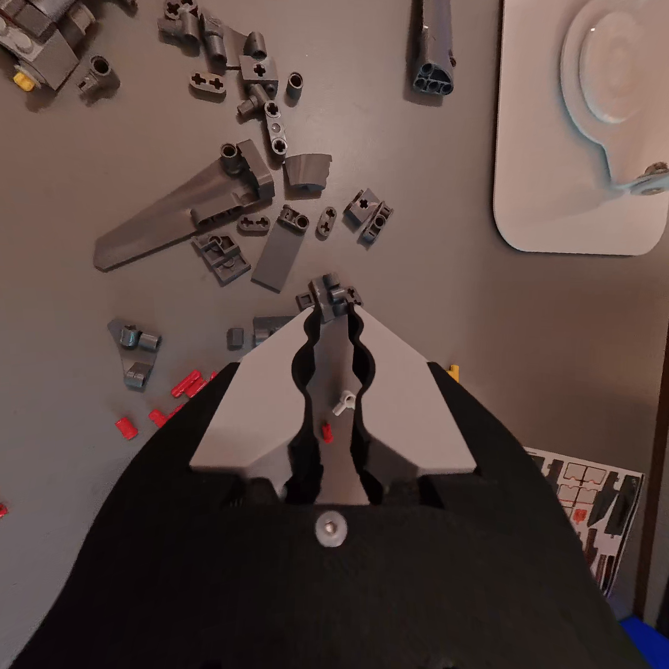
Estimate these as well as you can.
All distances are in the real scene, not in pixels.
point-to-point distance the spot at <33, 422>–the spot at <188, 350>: 71 mm.
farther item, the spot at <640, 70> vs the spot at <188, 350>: The spot at <640, 70>.
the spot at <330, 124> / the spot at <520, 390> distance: 212 mm.
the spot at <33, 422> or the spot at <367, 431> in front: The spot at <367, 431>.
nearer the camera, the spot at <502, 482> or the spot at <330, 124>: The spot at <502, 482>.
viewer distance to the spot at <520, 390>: 205 mm.
